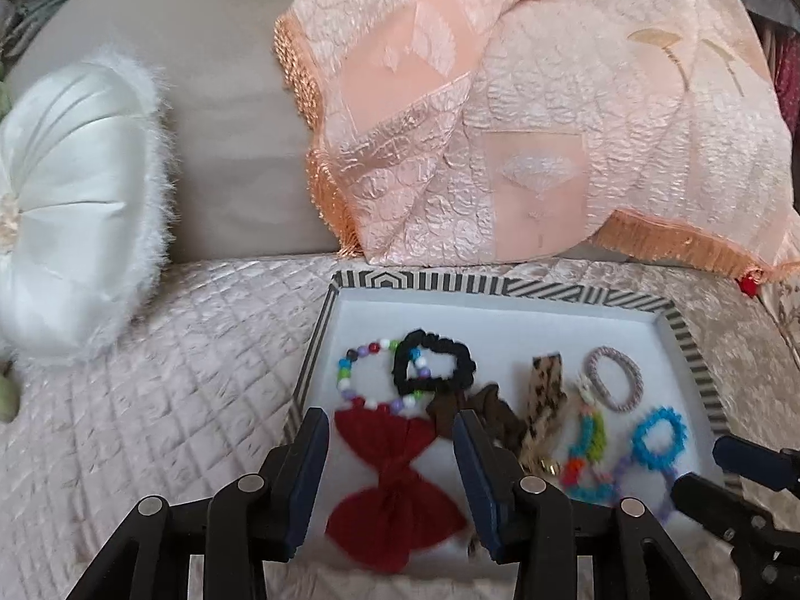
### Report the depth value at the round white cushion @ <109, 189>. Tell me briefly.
22.0 cm, roughly.

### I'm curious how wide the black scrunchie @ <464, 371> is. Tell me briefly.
roughly 5.8 cm

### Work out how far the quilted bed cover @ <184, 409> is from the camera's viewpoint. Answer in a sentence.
That's 25.3 cm.

